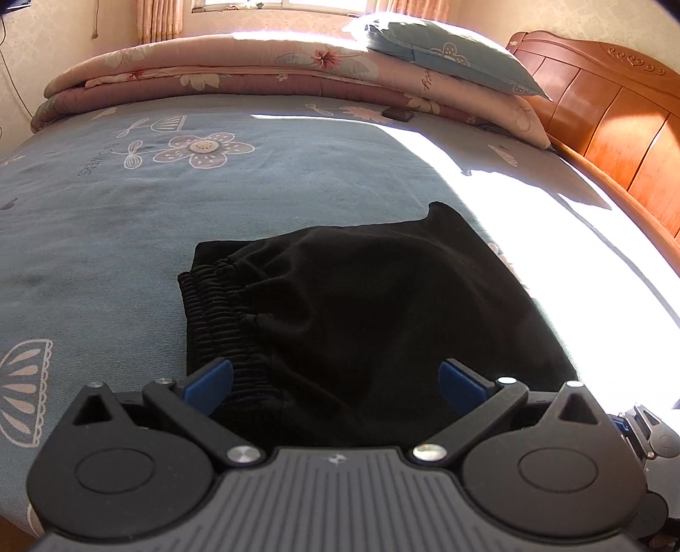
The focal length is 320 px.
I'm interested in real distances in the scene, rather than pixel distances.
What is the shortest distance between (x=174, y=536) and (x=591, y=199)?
109.7 centimetres

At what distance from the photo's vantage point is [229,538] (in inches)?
1.40

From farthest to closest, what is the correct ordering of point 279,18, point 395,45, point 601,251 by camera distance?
point 279,18 > point 395,45 > point 601,251

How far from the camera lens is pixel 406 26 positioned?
726 mm

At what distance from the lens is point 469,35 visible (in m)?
0.80

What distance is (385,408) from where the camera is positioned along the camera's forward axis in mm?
198

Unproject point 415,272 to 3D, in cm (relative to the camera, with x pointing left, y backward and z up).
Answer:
(-6.8, -26.7, 1.2)

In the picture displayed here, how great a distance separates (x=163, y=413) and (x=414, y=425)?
16.9 cm

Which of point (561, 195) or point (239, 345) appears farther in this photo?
point (561, 195)

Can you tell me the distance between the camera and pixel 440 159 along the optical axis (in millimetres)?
603

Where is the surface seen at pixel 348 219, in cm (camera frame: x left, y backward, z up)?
(-1.5, -37.8, 8.1)

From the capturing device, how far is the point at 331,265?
24.2 centimetres

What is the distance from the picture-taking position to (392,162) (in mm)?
541

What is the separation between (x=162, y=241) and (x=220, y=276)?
140 millimetres

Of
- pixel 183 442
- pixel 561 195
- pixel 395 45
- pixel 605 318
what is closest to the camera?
pixel 183 442

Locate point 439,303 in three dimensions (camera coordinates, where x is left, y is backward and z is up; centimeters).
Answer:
(-8.5, -25.2, -1.4)

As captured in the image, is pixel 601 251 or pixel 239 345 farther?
pixel 601 251

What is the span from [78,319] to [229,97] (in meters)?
0.82

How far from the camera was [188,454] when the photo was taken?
0.189 feet

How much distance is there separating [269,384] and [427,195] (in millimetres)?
401

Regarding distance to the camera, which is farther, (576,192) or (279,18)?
(279,18)

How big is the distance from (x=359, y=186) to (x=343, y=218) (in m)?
0.10

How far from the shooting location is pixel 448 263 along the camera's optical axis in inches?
10.84
